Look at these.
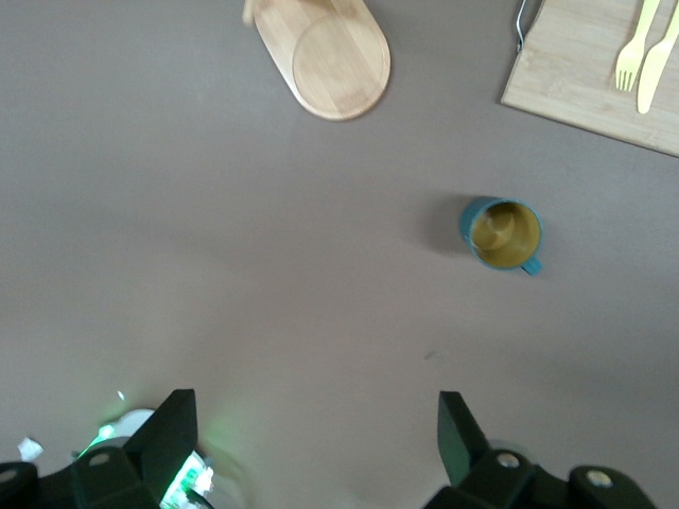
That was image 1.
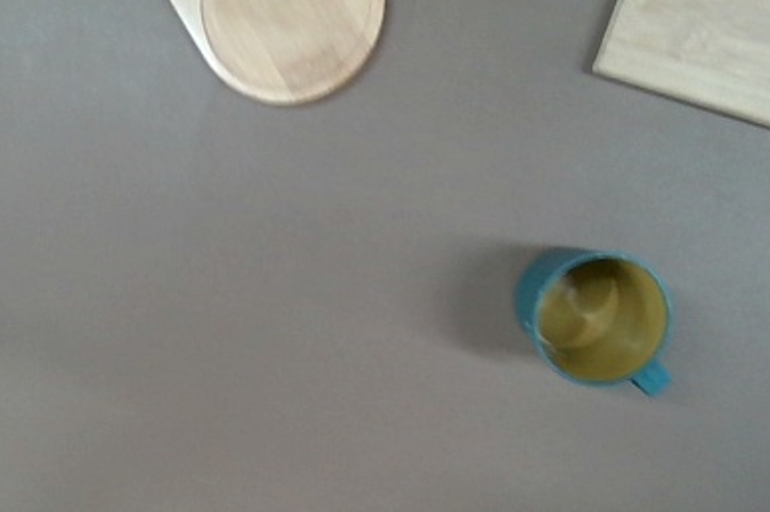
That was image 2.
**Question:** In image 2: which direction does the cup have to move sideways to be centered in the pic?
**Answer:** left

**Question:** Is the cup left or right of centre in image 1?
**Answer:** right

